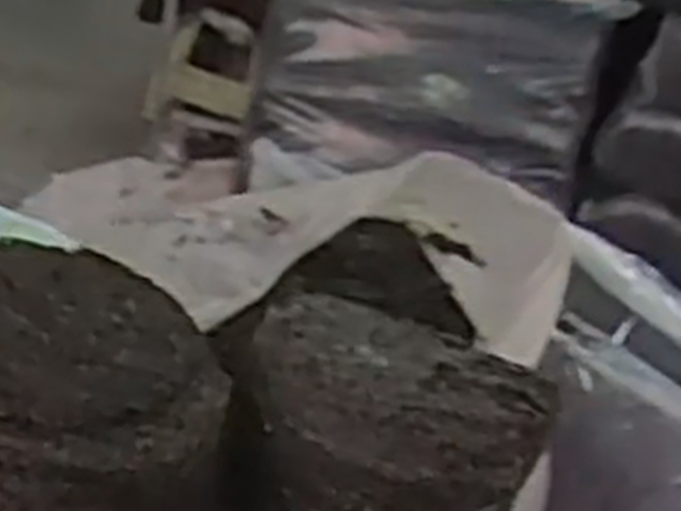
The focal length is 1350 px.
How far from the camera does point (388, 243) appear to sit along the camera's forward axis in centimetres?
151.9

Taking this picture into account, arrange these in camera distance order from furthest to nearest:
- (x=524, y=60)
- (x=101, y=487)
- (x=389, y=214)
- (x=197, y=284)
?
1. (x=524, y=60)
2. (x=389, y=214)
3. (x=197, y=284)
4. (x=101, y=487)

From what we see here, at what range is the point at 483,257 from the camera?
1.54 m

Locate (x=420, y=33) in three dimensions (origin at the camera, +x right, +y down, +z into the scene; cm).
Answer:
(16.6, -46.9, 290.0)

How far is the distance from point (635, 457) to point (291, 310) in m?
0.51

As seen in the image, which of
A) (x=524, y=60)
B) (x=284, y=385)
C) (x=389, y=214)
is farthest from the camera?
(x=524, y=60)

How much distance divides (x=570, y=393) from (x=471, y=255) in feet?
0.75

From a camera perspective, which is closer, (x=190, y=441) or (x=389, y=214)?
(x=190, y=441)

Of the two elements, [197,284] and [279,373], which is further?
[197,284]

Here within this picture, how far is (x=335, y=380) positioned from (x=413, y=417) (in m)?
0.06

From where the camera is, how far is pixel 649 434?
1.33 metres

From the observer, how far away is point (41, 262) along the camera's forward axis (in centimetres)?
92.0

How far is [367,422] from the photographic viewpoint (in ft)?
2.81

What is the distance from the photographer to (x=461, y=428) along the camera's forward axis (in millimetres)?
852

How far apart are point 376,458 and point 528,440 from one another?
9.7cm

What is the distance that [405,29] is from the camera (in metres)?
2.91

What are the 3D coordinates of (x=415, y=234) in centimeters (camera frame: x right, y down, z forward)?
(8.3, -2.3, 154.1)

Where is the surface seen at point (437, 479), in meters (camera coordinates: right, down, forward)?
(0.058, 0.136, 0.827)

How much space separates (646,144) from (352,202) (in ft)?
4.90

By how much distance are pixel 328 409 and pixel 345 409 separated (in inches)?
0.43

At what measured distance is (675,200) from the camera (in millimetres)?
2893

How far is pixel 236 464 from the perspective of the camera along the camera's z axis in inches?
32.98

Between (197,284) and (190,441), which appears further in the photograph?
(197,284)
